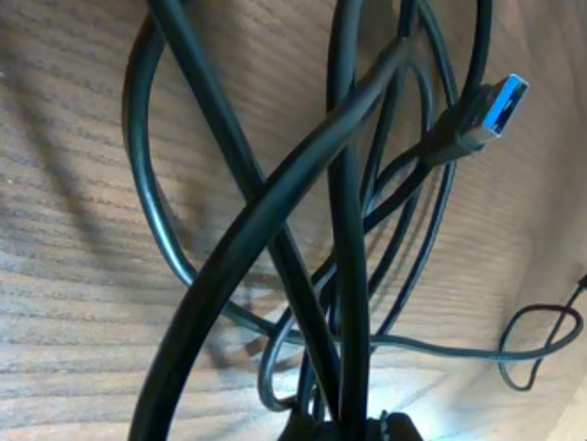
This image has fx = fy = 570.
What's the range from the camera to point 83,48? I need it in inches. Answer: 4.7
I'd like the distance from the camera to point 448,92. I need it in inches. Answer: 8.2
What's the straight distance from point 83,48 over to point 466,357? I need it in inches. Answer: 13.1
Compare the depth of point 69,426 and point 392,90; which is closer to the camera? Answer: point 69,426
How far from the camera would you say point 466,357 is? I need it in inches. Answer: 15.0
